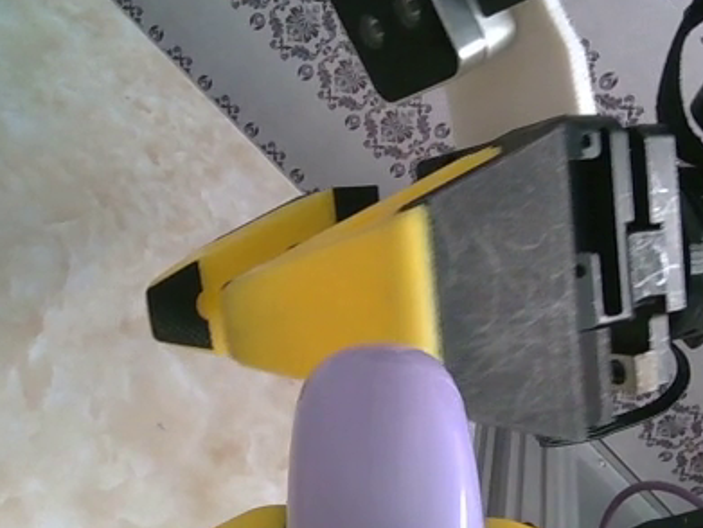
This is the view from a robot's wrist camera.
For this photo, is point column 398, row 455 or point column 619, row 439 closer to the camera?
point column 398, row 455

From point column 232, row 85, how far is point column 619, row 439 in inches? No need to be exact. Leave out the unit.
21

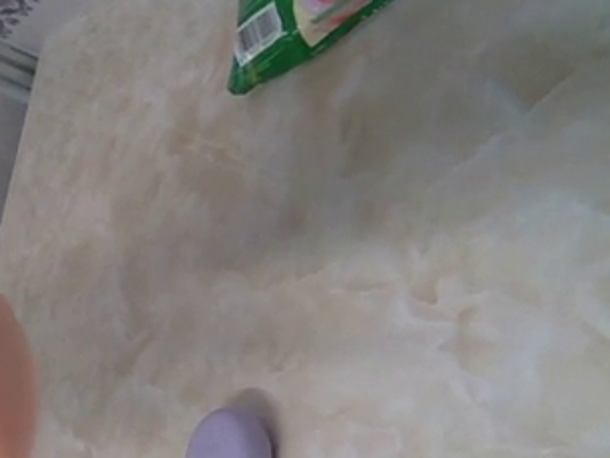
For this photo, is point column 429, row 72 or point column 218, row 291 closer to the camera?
point column 429, row 72

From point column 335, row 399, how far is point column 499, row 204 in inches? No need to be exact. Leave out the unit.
4

